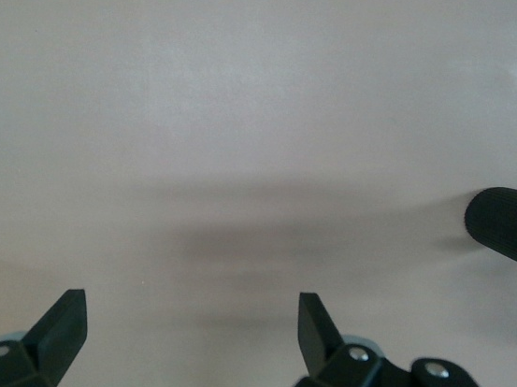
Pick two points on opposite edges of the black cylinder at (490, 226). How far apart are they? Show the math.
Physical span ≈ 9.0 cm
Opposite edges: (490, 188), (490, 248)
Apparent span = 248 − 188 = 60 px
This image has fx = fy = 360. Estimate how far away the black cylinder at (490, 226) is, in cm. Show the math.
Depth = focal length × physical span / apparent span = 360 × 9.0 / 60 = 54.0 cm
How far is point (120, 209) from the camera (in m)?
0.565
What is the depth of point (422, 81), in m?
0.534
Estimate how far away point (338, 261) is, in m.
0.570
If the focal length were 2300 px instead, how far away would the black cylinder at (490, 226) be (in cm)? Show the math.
Depth = focal length × physical span / apparent span = 2300 × 9.0 / 60 = 345.0 cm
